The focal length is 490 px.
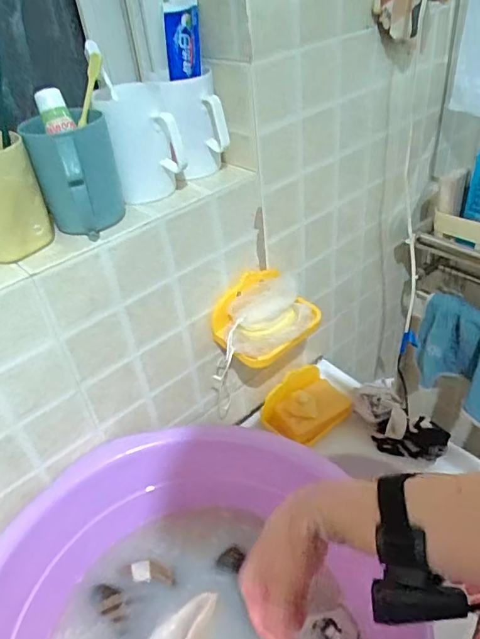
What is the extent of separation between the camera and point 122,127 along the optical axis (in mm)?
531

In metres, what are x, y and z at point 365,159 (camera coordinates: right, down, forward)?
(0.187, -0.239, 0.728)

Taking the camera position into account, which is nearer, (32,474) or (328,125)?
(32,474)

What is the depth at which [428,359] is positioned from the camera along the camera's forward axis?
0.90 meters

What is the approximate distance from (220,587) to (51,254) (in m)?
0.41

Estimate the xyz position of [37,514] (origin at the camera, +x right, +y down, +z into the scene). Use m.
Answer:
(-0.225, 0.217, 0.545)

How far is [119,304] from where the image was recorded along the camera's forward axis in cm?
54.5

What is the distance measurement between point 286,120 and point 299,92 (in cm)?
3.7

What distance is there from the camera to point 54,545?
21.54 inches

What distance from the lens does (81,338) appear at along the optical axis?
531 millimetres

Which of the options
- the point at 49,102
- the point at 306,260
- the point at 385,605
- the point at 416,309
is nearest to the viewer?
the point at 385,605

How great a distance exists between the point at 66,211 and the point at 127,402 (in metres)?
0.24

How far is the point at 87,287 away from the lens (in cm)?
50.5

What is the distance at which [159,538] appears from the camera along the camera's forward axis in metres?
0.60

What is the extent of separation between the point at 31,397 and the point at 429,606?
0.41 metres

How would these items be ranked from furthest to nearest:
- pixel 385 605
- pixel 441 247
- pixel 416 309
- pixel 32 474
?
pixel 416 309 > pixel 441 247 > pixel 32 474 > pixel 385 605

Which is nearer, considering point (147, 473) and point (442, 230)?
point (147, 473)

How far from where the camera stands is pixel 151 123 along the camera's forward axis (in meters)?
0.52

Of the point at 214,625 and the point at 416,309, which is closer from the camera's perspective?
the point at 214,625

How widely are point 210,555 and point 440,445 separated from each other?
36.6 centimetres

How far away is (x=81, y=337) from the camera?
531 millimetres

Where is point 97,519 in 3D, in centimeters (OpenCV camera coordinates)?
(-17.0, 23.9, 58.5)

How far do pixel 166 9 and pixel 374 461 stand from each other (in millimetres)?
665
